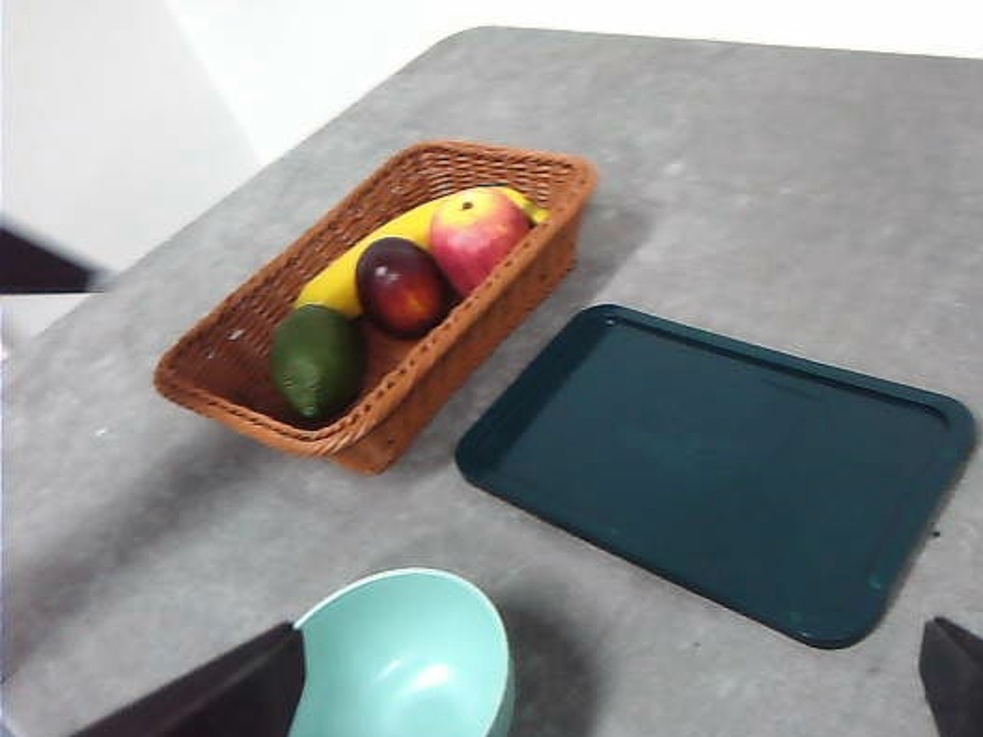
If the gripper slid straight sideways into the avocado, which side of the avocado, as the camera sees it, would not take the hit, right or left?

Left.

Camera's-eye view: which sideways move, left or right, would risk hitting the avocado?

Left.

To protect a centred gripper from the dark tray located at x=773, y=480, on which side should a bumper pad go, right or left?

Right.

